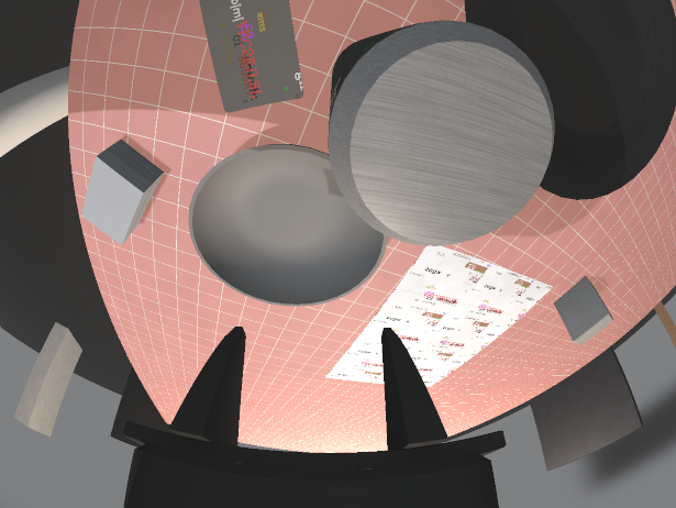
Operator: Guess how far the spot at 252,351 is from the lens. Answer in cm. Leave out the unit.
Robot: 36.5
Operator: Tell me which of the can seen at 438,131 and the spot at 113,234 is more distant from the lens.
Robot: spot at 113,234
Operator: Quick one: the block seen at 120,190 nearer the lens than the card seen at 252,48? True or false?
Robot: false
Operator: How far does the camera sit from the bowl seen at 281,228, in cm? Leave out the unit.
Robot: 22.1
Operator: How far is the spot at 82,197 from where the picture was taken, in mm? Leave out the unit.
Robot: 191
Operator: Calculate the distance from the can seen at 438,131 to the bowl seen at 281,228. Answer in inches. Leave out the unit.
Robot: 7.3
